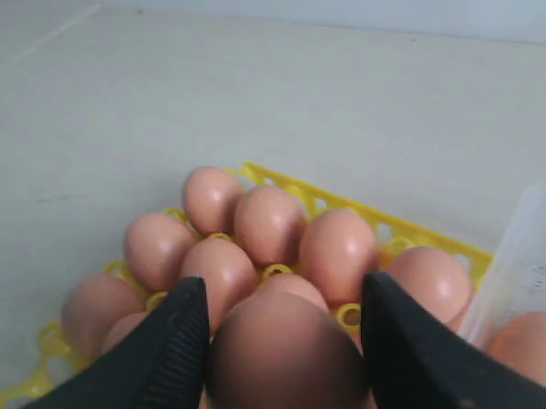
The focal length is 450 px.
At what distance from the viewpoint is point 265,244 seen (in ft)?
0.817

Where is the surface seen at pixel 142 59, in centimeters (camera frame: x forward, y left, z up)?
(58.6, 17.0, 18.9)

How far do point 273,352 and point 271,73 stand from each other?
43.4cm

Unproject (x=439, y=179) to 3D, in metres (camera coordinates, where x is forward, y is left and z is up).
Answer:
(0.326, -0.120, 0.018)

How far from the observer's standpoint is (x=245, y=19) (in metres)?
0.588

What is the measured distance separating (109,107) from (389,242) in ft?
1.266

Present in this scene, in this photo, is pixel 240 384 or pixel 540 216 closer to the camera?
pixel 240 384

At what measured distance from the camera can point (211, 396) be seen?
68mm

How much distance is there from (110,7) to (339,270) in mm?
704

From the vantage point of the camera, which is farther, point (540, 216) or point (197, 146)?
point (197, 146)

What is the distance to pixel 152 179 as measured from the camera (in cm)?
41.1

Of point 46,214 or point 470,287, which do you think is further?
point 46,214

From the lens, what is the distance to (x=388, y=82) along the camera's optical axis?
16.55 inches

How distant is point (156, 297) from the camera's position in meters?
0.256

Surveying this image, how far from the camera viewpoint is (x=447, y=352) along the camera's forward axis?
0.248ft

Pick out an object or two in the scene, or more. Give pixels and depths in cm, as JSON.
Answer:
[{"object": "brown egg", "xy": [288, 361], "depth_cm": 9.1}, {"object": "box wall", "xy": [527, 247], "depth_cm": 26.1}]

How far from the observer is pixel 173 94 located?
0.504 metres

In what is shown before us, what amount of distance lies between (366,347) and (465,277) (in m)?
0.113
